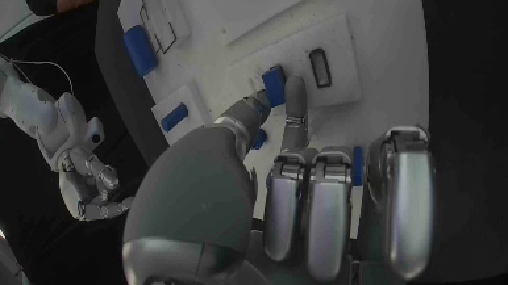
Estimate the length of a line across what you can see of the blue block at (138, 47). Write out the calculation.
Real span: about 6.2 cm
Edge pixels: (130, 27), (149, 71)
Span in the image = sqrt((149 - 130)^2 + (71 - 27)^2) = 48 px
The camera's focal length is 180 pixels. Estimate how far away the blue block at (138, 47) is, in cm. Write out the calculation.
Depth = focal length * real span / span in the image = 180 * 6.2 / 48 = 23.2 cm
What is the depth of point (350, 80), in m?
0.12
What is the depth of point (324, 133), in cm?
15.9
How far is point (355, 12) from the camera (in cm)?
10.0
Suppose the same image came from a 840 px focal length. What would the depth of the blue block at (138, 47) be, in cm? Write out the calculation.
Depth = focal length * real span / span in the image = 840 * 6.2 / 48 = 108.5 cm
